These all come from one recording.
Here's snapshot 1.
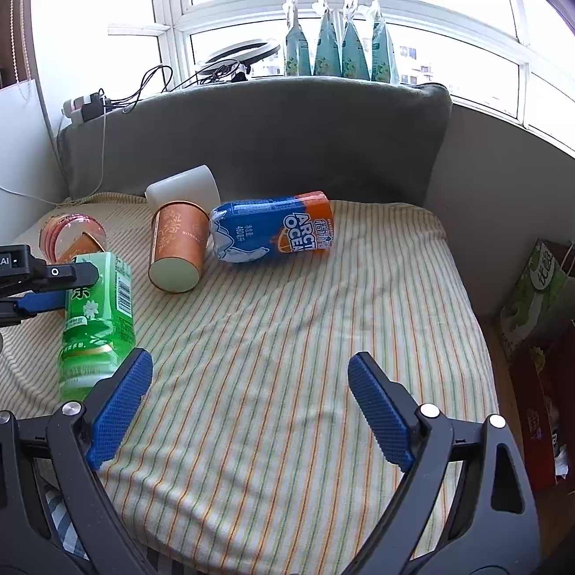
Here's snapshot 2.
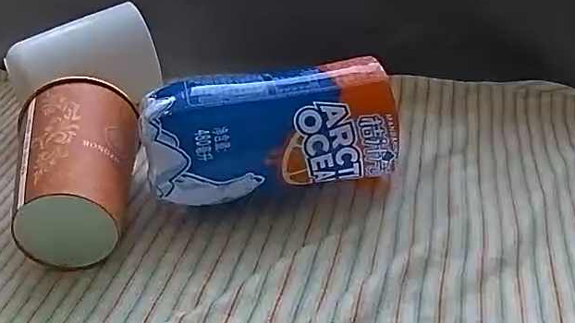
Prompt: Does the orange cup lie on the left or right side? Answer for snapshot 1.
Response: Left

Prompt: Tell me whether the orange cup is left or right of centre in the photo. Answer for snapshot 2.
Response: Left

